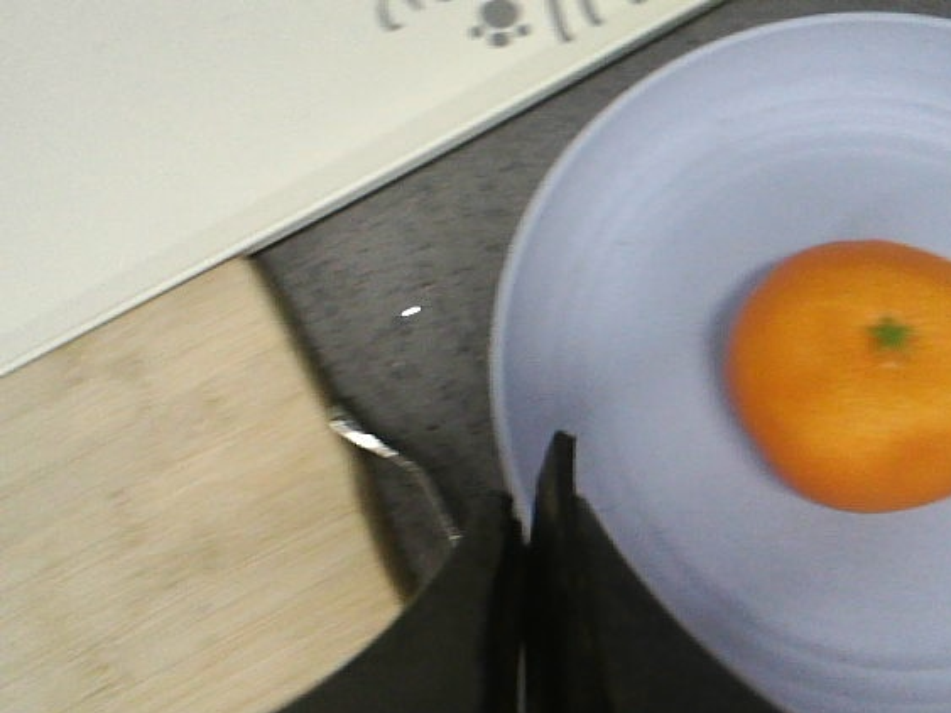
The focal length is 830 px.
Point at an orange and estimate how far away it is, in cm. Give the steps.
Location: (874, 374)
Endpoints: (874, 242), (874, 512)
Size in the image = 512 − 242 = 270 px
True size ≈ 6.9 cm
Depth = focal length × true size / size in the image = 830 × 6.9 / 270 = 21.2 cm
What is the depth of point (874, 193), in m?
0.266
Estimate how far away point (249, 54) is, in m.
0.299
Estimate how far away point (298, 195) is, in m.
0.279
